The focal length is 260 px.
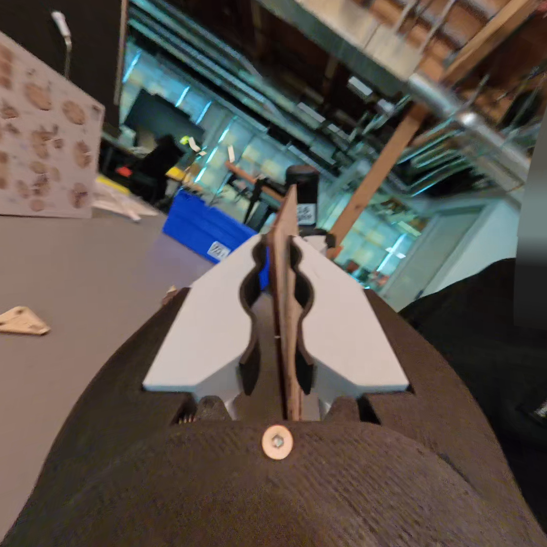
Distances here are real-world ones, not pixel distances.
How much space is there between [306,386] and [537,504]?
0.885ft

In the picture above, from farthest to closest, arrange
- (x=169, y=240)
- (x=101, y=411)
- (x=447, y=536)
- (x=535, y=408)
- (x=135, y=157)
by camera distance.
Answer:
(x=135, y=157) → (x=169, y=240) → (x=535, y=408) → (x=101, y=411) → (x=447, y=536)

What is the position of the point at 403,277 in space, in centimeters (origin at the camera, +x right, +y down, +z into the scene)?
(201.3, 4.2, 392.0)

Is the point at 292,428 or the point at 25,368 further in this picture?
the point at 25,368

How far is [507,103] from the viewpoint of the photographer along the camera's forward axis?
258.2 centimetres

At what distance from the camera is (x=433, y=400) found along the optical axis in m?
0.061

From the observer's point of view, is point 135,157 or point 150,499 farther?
point 135,157

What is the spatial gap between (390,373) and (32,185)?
0.410 m

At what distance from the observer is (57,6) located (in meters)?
0.307

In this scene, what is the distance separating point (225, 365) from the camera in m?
0.070

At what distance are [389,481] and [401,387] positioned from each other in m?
0.023

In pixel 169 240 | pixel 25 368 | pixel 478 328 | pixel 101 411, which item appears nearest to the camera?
pixel 101 411

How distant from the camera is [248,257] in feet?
0.374

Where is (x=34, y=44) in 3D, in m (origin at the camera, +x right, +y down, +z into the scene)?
(-0.265, -0.256, 0.291)

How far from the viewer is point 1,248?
0.235m

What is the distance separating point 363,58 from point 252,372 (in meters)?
3.138

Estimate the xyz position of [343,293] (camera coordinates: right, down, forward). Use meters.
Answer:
(0.025, 0.007, 0.093)

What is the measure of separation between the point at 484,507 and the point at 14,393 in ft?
0.646

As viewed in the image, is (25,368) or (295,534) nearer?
(295,534)

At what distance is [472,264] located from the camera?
2.826 meters

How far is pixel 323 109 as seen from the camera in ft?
14.294

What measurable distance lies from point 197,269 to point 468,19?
3.550m

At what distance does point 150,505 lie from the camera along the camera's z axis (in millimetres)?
44
